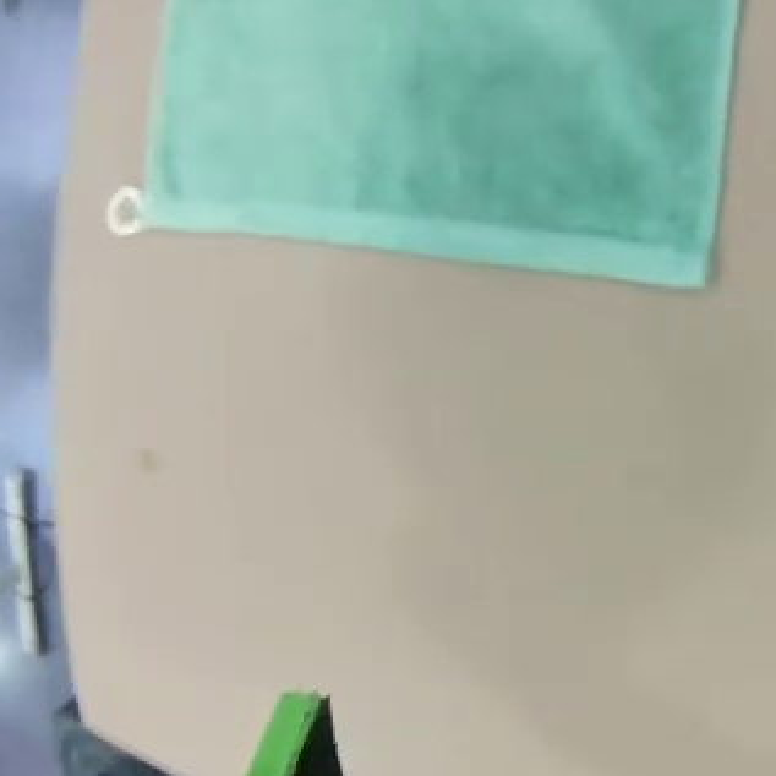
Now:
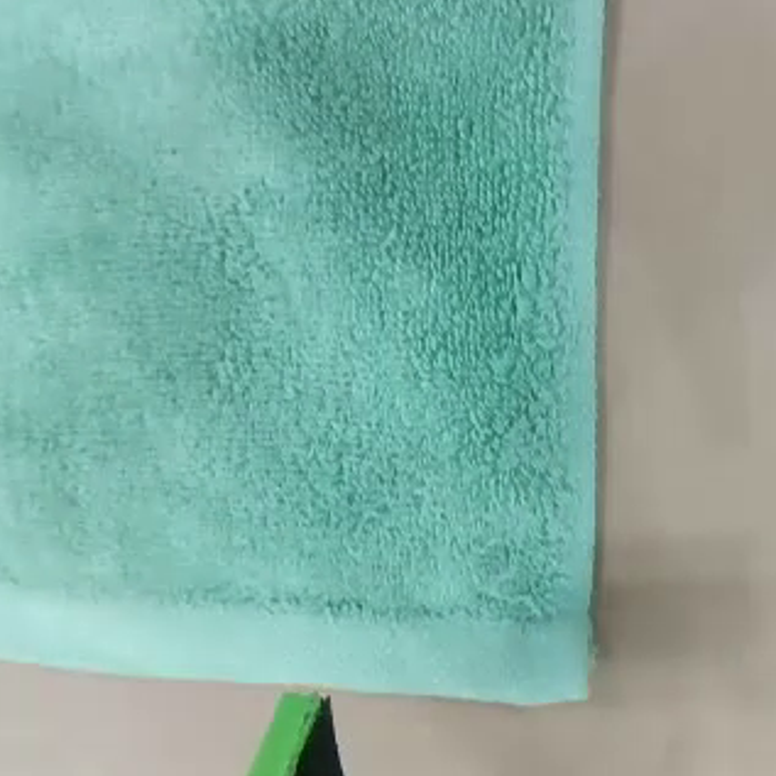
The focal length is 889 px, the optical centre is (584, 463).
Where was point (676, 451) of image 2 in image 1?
[754, 178]
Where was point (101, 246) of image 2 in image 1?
[524, 72]
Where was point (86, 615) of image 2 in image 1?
[483, 232]
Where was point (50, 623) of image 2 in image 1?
[462, 235]
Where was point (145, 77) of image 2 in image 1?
[550, 7]
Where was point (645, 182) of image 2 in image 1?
[749, 67]
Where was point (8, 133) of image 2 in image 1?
[484, 21]
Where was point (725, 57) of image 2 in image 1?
out of view
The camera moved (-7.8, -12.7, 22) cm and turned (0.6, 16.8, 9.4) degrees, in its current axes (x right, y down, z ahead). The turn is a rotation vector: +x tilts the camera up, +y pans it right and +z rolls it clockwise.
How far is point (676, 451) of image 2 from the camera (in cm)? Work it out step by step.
Same point in image 1: (754, 178)
Lens distortion: too large to triangulate
Estimated depth ~ 17.5 cm
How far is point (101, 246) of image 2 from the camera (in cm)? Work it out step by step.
Same point in image 1: (524, 72)
Lens distortion: too large to triangulate
Estimated depth ~ 15.9 cm
